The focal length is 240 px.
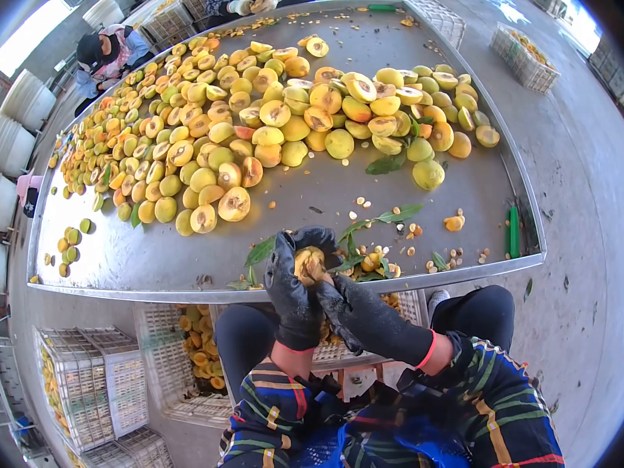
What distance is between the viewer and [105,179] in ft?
1.849

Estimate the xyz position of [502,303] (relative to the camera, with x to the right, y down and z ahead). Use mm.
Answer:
(299, 104, 272)

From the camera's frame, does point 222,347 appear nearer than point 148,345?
Yes

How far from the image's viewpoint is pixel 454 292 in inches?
29.43

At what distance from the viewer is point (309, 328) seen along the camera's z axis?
28.4 centimetres

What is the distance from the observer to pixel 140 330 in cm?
59.7

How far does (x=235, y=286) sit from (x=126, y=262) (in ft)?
1.212

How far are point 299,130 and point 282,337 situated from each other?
1.277 feet

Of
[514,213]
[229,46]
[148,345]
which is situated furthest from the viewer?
[229,46]

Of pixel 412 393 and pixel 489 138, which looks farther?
pixel 489 138

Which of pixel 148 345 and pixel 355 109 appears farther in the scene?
pixel 148 345

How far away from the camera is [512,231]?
0.371 meters

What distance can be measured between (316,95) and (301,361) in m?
0.471

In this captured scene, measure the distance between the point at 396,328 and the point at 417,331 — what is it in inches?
1.07

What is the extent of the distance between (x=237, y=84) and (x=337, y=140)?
330mm

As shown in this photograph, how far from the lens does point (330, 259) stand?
312mm

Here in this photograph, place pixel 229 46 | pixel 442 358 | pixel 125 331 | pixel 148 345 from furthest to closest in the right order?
pixel 125 331, pixel 229 46, pixel 148 345, pixel 442 358

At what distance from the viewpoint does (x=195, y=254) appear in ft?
1.562

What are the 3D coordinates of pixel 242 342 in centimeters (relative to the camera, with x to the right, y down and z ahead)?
(-10.5, 16.6, 32.9)

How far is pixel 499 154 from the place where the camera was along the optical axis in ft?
1.414

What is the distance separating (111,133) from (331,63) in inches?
32.73

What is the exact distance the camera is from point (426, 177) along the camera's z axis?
1.361 ft

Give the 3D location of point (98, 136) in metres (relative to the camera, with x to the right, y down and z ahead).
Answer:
(-0.829, -0.396, 0.594)
